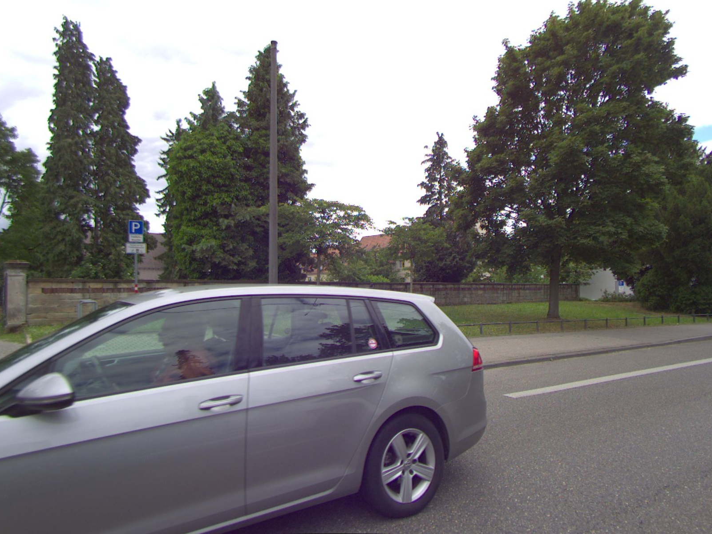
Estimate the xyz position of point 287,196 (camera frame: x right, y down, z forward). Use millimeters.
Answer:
(-2905, -2859, 18368)

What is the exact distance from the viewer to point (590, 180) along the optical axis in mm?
14947

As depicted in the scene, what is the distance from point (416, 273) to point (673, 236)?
13.2m

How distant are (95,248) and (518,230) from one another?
2944 centimetres

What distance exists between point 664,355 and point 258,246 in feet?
48.5

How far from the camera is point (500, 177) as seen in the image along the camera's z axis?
17030mm

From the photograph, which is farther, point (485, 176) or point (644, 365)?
point (485, 176)

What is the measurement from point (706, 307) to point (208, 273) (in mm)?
25287

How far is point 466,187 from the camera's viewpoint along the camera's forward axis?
60.4 feet

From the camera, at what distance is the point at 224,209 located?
17.4 meters

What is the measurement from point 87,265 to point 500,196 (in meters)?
27.0

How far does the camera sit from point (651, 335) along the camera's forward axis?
1313 centimetres

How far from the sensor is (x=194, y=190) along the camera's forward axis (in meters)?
17.2

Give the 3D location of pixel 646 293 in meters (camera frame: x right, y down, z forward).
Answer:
(16.49, 1.45, 25.48)

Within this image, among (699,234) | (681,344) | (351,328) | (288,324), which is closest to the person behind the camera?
(351,328)

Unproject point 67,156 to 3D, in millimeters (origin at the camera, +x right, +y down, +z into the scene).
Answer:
(-18912, -6965, 28099)

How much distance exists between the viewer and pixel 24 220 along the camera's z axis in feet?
115

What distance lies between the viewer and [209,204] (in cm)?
1720

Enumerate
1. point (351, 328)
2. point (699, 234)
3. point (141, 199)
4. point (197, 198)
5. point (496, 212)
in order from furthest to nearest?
point (141, 199)
point (699, 234)
point (496, 212)
point (197, 198)
point (351, 328)

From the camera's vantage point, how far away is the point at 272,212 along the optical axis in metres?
15.0

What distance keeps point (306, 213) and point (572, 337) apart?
10.2 metres

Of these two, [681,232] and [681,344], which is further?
[681,232]
